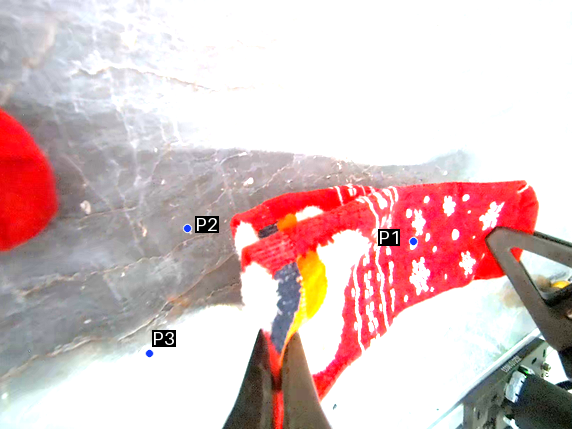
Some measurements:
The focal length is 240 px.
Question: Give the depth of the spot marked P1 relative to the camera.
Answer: roughly 173 millimetres

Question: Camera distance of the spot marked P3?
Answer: roughly 112 millimetres

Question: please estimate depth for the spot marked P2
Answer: roughly 114 millimetres

